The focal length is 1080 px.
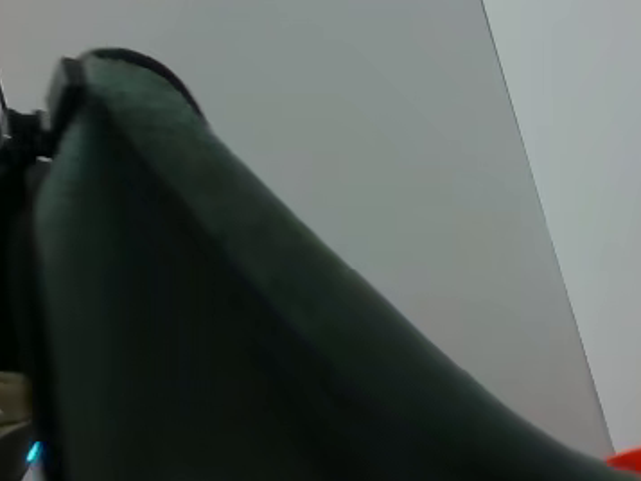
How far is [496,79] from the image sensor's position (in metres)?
0.938

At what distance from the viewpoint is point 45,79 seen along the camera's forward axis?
2.737ft

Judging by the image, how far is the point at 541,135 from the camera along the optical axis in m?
0.912

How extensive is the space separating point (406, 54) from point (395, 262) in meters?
0.183

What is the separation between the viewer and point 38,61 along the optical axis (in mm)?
836

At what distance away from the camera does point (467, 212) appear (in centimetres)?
89.8

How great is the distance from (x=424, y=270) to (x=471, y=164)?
0.104 meters

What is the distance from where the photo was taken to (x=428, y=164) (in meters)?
0.898

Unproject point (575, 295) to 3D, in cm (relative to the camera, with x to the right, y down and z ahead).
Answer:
(21.2, 4.6, 89.6)

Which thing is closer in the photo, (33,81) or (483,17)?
(33,81)

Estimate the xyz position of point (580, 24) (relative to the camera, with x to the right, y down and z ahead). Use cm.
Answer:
(20.7, -17.2, 85.9)

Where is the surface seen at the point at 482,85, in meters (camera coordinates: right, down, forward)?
(0.139, -0.134, 0.931)

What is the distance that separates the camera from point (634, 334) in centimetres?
84.4

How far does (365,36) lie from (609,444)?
1.286 ft

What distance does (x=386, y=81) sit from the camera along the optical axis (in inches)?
35.72

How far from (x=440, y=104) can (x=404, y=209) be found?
0.100m

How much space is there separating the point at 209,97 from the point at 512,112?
10.39 inches

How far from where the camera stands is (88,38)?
850 millimetres

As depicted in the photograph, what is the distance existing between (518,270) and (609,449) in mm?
163
